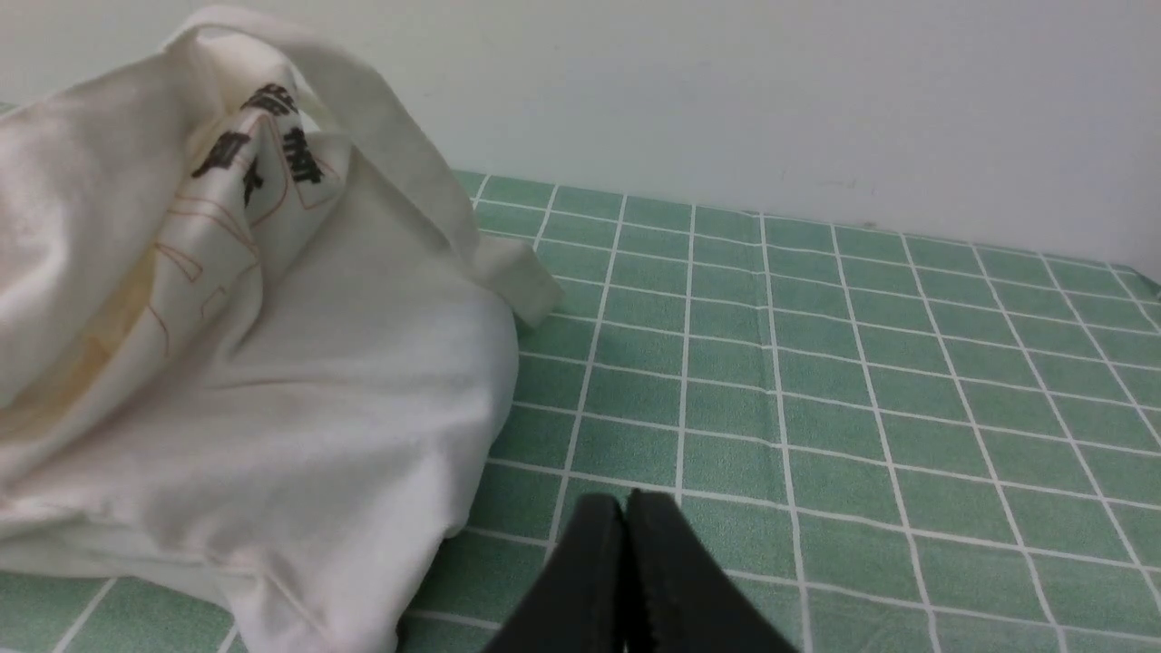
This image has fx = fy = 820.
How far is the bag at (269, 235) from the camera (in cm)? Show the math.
Physical size ≈ 18.4 cm
Opposite edges: (155, 582), (332, 47)
Apparent size = √((332 - 155)² + (582 - 47)²) = 564 px
Distance = focal length × physical size / apparent size = 820 × 18.4 / 564 = 26.8 cm
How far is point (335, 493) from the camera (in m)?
0.263
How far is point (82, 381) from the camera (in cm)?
23.9
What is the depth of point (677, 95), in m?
0.516
